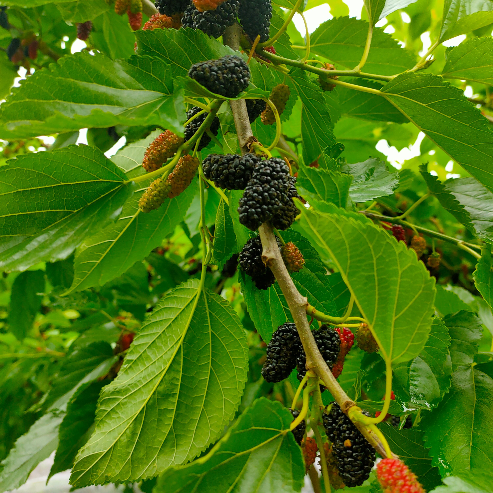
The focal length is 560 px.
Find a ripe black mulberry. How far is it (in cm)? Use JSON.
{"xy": [348, 446], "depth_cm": 17.3}
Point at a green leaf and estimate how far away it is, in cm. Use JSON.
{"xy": [168, 390], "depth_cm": 21.7}
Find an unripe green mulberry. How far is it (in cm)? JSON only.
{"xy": [161, 150], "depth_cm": 22.2}
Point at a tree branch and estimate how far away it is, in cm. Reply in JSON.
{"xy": [288, 281], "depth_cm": 19.4}
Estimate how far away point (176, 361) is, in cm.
22.4
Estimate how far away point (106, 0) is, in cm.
29.5
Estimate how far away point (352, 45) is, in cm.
29.8
